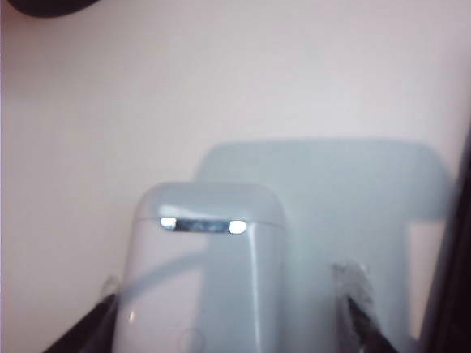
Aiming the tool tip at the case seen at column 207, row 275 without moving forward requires 0.006 m left and 0.007 m up.
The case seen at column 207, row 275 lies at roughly 0.094 m from the camera.
